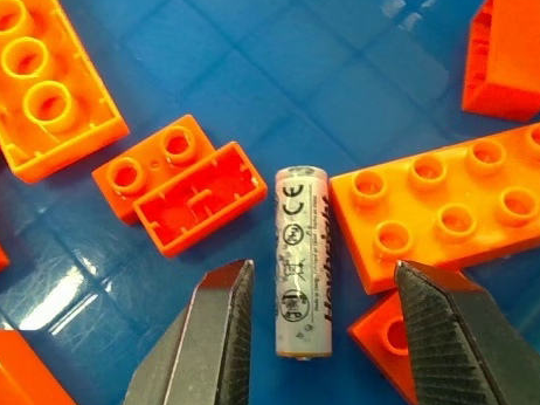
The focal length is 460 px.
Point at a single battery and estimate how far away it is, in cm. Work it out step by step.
Pixel: (303, 262)
Edges: (303, 166), (303, 357)
Apparent size = 357 − 166 = 191 px
Actual size ≈ 4.7 cm
Depth = focal length × actual size / apparent size = 460 × 4.7 / 191 = 11.3 cm
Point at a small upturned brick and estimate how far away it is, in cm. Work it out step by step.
Pixel: (201, 197)
Edges: (147, 232), (251, 165)
Apparent size = √((251 − 147)² + (232 − 165)²) = 124 px
Actual size ≈ 3.2 cm
Depth = focal length × actual size / apparent size = 460 × 3.2 / 124 = 11.9 cm
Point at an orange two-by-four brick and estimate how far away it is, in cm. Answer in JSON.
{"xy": [468, 210], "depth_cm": 11.0}
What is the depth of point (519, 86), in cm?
11.8
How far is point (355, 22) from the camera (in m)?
0.14
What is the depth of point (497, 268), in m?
0.12
